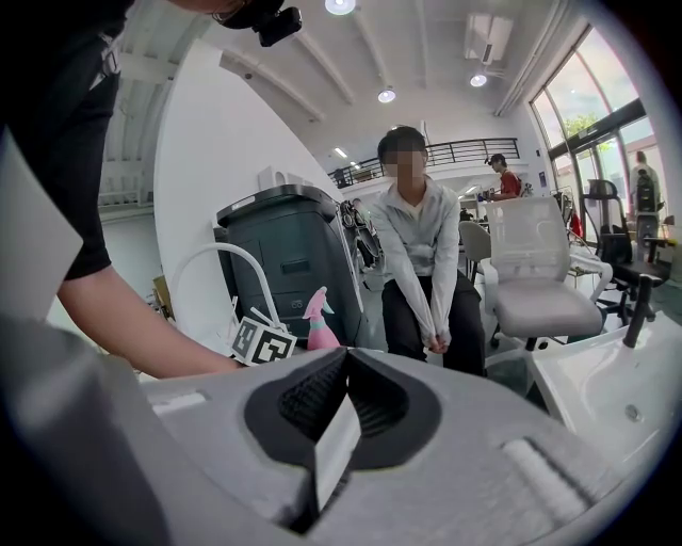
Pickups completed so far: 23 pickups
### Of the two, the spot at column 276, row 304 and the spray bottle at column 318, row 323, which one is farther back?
The more distant is the spot at column 276, row 304.

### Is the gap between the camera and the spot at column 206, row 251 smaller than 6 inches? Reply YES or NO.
NO

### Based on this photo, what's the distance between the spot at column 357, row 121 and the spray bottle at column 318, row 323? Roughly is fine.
Close to 258 inches.

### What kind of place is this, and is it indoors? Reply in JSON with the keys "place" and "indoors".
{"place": "open workspace with a high ceiling", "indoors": true}

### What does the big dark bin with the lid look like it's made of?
Plastic

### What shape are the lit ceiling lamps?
Round

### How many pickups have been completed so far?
So far, 23 pickups have been completed.

